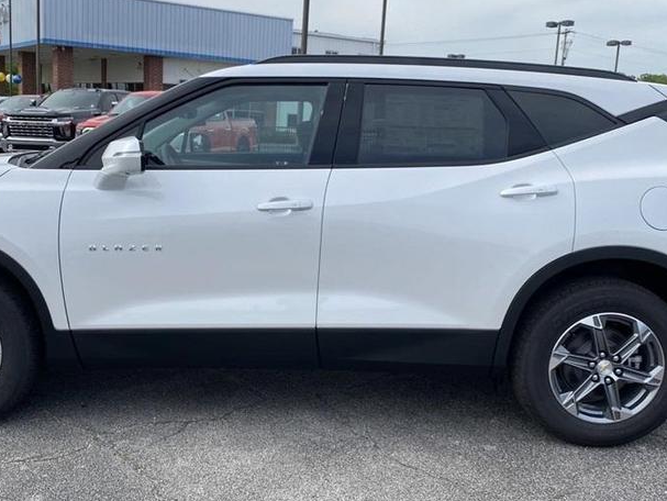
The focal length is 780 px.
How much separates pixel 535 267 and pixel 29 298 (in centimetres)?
240

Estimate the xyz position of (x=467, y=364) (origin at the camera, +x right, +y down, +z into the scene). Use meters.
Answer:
(0.64, 0.54, 3.77)

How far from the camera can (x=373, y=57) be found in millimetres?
3893

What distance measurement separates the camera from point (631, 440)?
383 cm

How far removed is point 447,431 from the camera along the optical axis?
13.1ft

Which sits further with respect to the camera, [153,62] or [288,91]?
[153,62]

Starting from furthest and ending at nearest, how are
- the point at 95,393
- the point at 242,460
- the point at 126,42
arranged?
the point at 126,42 > the point at 95,393 > the point at 242,460

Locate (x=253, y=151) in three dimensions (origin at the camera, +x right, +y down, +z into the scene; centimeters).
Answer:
(-38, -47, 370)

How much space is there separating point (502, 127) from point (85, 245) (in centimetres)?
203

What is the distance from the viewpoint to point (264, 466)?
137 inches

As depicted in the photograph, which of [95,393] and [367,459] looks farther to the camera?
[95,393]

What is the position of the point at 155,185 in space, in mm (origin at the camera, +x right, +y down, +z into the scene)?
(-824, -303, 3579)

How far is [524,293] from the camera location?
369 cm

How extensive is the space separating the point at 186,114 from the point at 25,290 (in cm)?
114

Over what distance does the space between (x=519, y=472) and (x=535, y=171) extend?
1377 millimetres

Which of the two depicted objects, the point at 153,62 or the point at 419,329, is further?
the point at 153,62

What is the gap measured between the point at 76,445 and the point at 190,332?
2.50 ft

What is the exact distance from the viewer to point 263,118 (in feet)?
12.4

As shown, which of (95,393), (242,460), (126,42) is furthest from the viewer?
(126,42)

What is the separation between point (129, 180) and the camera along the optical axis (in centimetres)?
357

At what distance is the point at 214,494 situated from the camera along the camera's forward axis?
3203mm

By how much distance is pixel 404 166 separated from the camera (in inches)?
146

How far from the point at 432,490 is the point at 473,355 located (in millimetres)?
708
